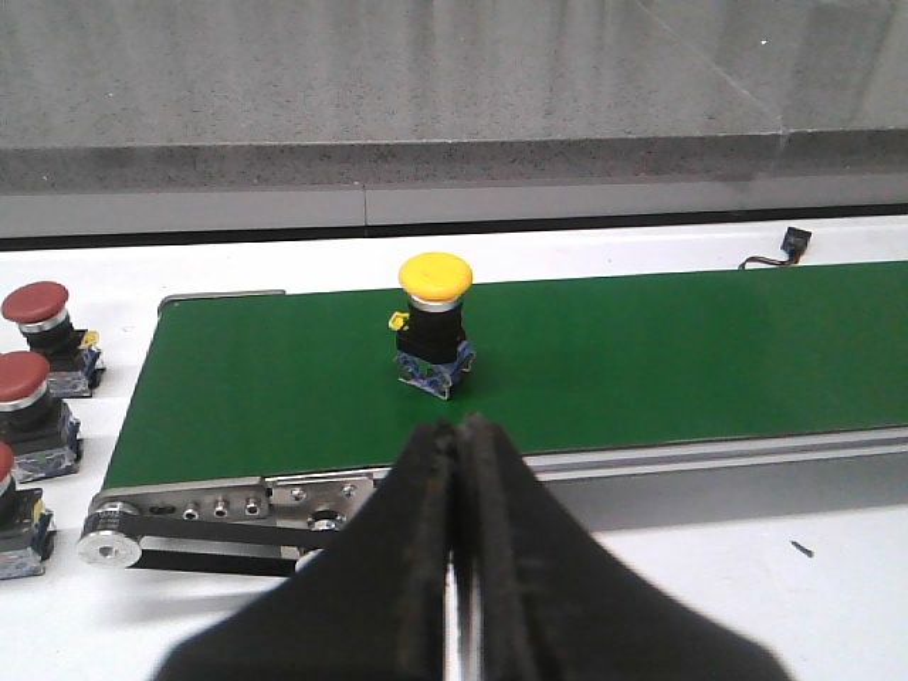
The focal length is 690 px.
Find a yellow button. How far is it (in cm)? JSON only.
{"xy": [436, 277], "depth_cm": 34.2}
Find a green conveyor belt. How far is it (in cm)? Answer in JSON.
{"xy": [270, 383], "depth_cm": 38.9}
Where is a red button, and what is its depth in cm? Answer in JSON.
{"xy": [33, 304], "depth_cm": 42.8}
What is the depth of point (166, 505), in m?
0.331
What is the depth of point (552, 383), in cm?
39.3
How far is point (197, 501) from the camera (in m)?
0.332
